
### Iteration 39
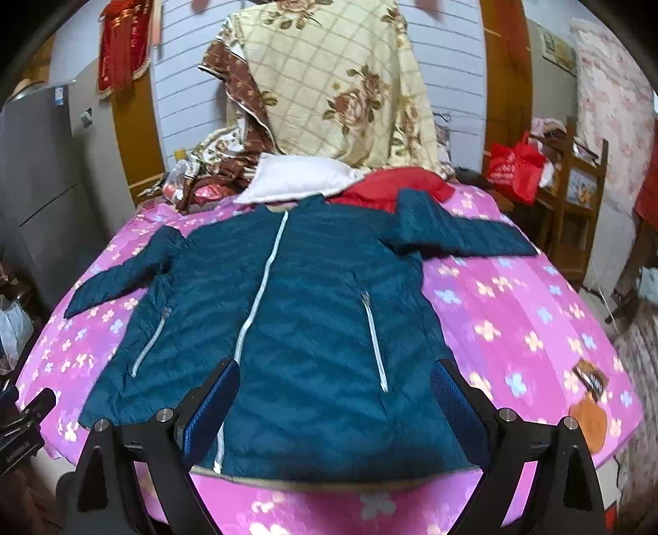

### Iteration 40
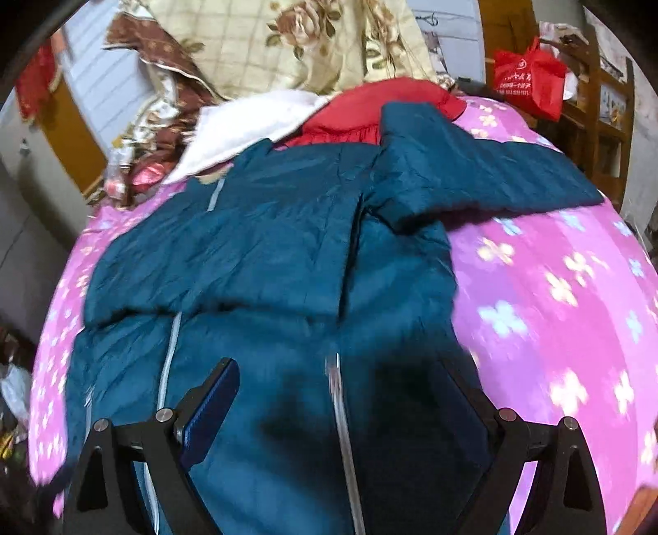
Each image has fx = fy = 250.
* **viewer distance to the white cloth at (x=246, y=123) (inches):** 18.7
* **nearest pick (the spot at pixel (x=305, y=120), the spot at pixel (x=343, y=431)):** spot at pixel (x=343, y=431)
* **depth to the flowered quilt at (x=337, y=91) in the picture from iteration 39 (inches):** 32.2
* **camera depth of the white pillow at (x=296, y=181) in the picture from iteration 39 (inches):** 30.8
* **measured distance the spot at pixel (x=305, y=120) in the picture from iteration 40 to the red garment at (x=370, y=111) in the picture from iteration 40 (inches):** 5.2
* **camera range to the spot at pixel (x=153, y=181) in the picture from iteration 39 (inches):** 44.1
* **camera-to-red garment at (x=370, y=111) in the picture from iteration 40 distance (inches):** 15.3
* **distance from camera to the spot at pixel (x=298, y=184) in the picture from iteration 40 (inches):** 12.7
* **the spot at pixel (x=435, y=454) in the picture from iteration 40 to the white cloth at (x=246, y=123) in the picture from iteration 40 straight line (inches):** 26.0
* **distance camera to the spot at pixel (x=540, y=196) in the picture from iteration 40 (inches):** 9.2
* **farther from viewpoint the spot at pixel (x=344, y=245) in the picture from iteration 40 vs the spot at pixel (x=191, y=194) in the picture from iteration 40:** spot at pixel (x=191, y=194) in the picture from iteration 40
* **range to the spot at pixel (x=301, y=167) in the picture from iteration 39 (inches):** 32.9
